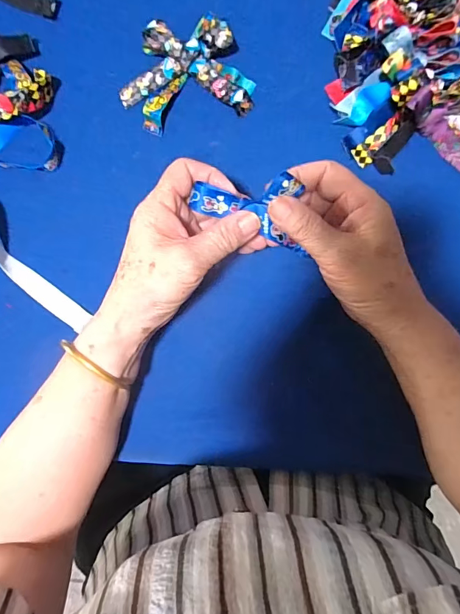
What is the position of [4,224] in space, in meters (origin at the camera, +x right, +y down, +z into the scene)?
(-0.217, -0.079, 0.386)

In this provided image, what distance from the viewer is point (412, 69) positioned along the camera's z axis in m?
0.35

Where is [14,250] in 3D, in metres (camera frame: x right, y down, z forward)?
(-0.207, -0.054, 0.384)

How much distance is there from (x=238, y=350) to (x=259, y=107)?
23.2cm

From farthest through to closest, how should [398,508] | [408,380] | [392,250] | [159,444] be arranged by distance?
[398,508]
[159,444]
[408,380]
[392,250]

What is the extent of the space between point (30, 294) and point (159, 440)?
18.0 centimetres

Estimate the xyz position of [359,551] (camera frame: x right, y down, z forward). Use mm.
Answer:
(70, 133, 218)

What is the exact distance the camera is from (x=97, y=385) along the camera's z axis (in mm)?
300

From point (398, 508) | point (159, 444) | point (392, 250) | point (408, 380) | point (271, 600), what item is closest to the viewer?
point (271, 600)

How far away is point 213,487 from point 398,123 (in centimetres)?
38.2

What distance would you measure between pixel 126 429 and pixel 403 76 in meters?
0.39

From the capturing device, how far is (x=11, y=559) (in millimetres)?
286

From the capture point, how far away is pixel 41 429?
298 mm

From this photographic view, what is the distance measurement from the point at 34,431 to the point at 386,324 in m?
0.27

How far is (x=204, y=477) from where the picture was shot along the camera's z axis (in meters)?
0.40

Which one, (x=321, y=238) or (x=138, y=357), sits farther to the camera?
(x=138, y=357)

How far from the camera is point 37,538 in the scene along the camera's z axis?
303 millimetres

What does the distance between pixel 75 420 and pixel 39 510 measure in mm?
74

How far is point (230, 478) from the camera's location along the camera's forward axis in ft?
1.28

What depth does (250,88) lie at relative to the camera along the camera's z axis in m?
0.39

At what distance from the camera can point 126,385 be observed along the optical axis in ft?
1.07

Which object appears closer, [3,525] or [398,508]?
[3,525]

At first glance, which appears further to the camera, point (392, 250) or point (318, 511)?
point (318, 511)
